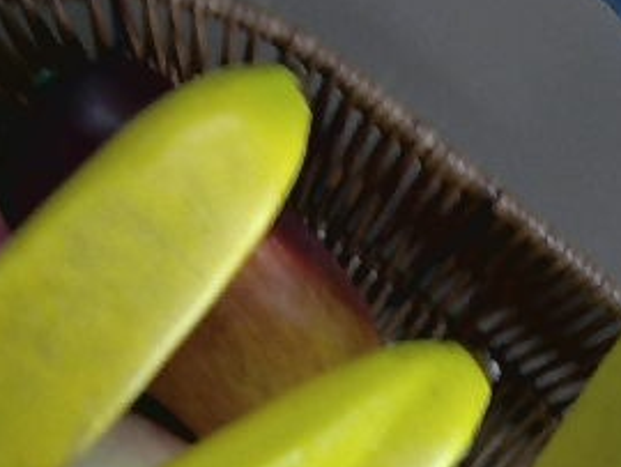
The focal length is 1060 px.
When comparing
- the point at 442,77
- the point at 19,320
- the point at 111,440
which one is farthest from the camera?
the point at 442,77

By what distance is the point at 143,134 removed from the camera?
22.3 cm

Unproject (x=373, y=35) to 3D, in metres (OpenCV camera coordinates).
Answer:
(0.019, -0.058, 0.315)

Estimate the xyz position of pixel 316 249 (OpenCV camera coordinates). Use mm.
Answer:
(2, 4, 273)

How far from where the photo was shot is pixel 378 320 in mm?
308

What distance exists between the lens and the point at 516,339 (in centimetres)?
29.2

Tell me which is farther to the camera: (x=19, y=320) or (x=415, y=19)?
(x=415, y=19)

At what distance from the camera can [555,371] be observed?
290 mm

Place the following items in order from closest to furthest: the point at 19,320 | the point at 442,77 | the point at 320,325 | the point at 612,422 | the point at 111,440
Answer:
the point at 612,422 < the point at 19,320 < the point at 111,440 < the point at 320,325 < the point at 442,77

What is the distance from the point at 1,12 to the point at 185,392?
0.106m

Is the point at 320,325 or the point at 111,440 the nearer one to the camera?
the point at 111,440

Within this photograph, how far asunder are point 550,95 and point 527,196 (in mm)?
31

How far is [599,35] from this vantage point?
0.310 metres

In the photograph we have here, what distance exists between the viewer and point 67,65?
0.927ft

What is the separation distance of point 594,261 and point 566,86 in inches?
2.08

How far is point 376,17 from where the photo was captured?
31.5 cm

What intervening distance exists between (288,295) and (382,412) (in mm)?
43

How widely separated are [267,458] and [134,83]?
10.3 cm

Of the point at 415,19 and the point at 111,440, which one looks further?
the point at 415,19

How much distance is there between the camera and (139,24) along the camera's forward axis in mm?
280

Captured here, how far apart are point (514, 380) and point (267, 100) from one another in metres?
0.119

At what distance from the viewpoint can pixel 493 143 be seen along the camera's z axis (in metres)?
0.312

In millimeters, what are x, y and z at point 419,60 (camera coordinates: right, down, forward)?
(32, -51, 314)
